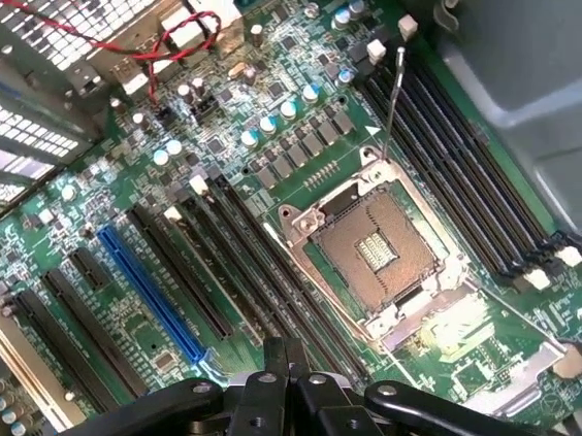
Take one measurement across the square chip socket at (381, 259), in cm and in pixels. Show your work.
Real span ≈ 8.3 cm
Edges: (330, 191), (422, 313)
Span in pixels = √((422 − 330)² + (313 − 191)²) = 153 px
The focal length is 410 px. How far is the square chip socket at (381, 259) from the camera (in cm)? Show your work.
Depth = focal length × real span ÷ span in pixels = 410 × 8.3 ÷ 153 = 22.2 cm
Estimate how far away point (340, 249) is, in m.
0.227
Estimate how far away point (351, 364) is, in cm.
22.7
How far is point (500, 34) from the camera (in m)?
0.184
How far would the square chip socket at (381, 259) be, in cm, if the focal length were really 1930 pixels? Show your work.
Depth = focal length × real span ÷ span in pixels = 1930 × 8.3 ÷ 153 = 104.7 cm
